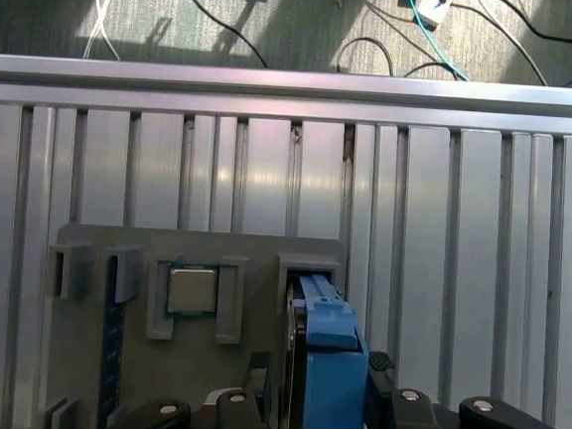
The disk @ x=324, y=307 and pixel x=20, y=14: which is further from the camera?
Of the disk @ x=324, y=307 and pixel x=20, y=14, the one with the larger depth is pixel x=20, y=14.
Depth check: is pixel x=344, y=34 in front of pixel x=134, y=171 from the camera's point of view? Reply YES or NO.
NO
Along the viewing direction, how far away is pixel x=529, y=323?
Along the camera's viewing axis, pixel x=529, y=323 is 29.2 cm out.
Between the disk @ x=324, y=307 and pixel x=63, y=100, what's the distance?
The real-world distance between the disk @ x=324, y=307 and pixel x=63, y=100 is approximately 25.8 cm.
